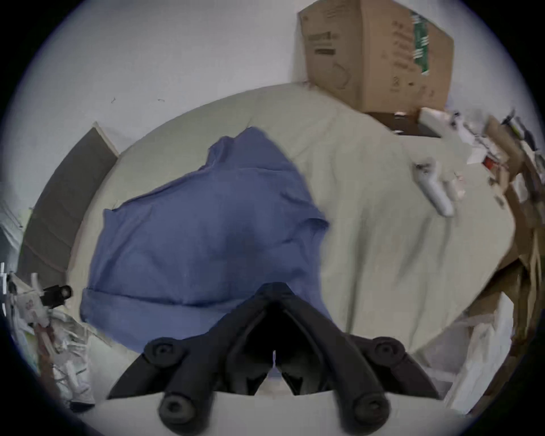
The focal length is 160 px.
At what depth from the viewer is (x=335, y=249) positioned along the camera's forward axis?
0.205 meters

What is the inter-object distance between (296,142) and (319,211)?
19.9 centimetres

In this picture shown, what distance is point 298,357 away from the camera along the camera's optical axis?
2.42 inches

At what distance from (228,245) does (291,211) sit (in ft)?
0.326

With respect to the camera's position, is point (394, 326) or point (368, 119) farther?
point (368, 119)

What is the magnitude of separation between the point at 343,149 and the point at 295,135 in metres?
0.126

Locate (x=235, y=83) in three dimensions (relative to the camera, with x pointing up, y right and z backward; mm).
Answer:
(796, -218, -714)

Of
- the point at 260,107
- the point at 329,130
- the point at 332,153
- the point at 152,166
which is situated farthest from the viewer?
the point at 260,107

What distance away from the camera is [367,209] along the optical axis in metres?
0.227

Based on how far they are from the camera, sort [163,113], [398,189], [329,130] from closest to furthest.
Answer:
[398,189]
[329,130]
[163,113]

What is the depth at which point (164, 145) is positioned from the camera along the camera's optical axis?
1.737ft

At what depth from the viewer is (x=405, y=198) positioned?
22.3 centimetres

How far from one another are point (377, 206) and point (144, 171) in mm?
698

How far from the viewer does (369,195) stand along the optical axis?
24.0 centimetres

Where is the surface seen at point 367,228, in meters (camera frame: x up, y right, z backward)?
(-0.015, 0.140, -0.210)

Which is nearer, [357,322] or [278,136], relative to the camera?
[357,322]

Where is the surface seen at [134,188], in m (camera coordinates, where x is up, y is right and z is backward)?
(0.104, -0.472, -0.412)

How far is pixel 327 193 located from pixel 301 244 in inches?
4.11

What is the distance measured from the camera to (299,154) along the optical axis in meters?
0.320

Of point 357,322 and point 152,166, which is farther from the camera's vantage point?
point 152,166

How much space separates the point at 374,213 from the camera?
220mm

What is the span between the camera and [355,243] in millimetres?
203

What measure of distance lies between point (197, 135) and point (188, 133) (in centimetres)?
8.1
